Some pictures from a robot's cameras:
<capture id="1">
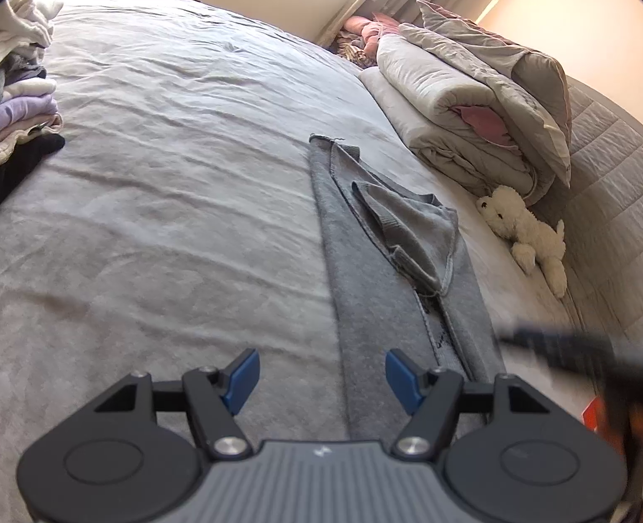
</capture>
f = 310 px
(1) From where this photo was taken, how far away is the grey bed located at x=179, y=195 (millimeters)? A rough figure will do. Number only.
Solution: 230
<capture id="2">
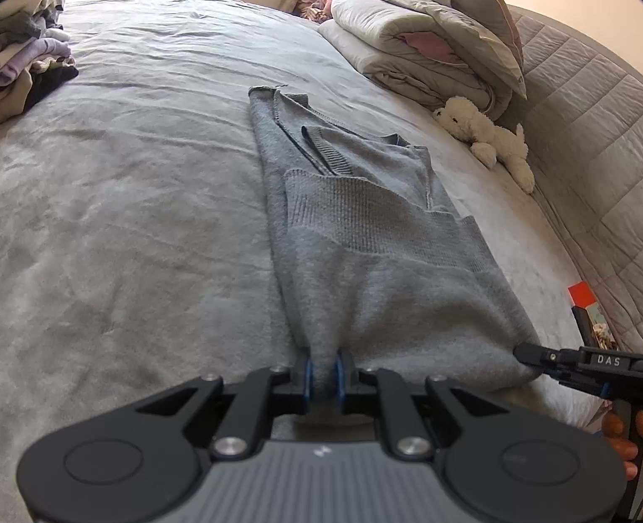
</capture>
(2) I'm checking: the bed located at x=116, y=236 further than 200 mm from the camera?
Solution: No.
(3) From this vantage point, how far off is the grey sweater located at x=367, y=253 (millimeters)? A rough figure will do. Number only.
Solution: 210
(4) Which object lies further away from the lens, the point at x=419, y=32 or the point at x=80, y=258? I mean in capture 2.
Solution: point at x=419, y=32
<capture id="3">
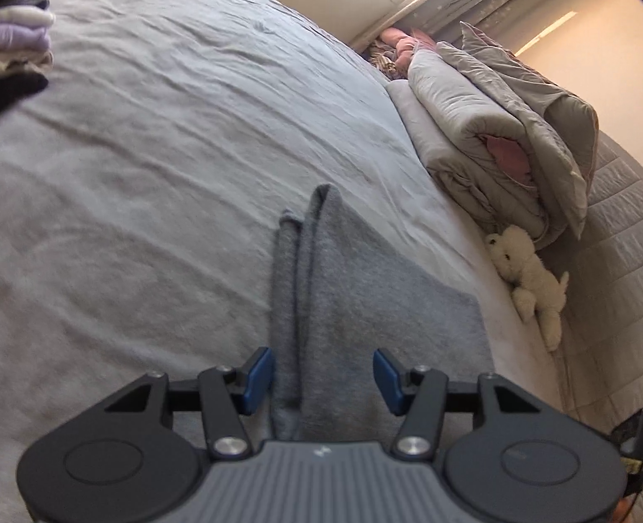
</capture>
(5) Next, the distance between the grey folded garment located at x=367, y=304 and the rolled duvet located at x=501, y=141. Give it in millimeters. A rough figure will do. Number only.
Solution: 606
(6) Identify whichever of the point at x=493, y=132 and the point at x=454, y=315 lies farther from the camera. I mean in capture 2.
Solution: point at x=493, y=132
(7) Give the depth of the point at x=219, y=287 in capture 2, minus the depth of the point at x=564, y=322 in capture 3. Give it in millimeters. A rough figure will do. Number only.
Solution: -490
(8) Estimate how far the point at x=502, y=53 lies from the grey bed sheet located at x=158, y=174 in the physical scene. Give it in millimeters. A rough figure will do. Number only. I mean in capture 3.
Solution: 1047
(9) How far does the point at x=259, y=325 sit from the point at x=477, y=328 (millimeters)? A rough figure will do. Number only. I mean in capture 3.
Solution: 250
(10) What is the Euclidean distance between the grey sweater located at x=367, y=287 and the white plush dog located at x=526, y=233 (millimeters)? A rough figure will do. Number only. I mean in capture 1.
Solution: 561
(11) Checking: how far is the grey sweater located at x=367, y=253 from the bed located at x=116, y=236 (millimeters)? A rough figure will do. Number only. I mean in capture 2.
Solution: 161
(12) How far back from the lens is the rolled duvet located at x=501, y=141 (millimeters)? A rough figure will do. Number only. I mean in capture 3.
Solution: 578
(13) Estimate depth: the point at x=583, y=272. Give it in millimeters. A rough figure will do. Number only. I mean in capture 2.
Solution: 573
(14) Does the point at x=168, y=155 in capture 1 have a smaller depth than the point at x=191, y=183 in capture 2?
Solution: No.
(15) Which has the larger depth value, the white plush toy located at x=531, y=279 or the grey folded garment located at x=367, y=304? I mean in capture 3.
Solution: white plush toy
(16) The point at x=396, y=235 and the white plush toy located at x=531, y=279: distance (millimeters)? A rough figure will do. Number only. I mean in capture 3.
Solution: 434
